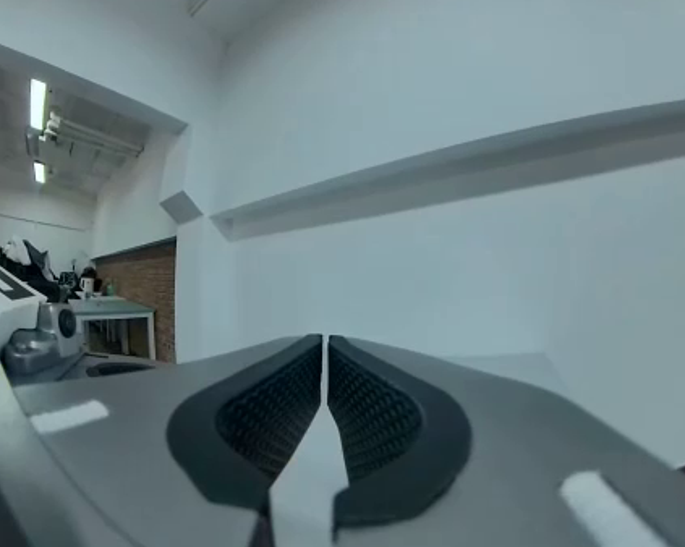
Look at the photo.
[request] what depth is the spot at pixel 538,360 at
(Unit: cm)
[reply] 71.3 cm
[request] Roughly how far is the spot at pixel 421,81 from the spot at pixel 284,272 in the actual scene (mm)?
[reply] 1124 mm
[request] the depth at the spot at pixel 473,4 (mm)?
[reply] 577 mm
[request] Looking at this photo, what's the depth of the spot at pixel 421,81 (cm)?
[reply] 74.4 cm
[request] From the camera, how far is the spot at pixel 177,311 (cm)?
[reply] 156.7 cm
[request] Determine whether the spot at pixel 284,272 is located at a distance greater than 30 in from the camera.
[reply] yes
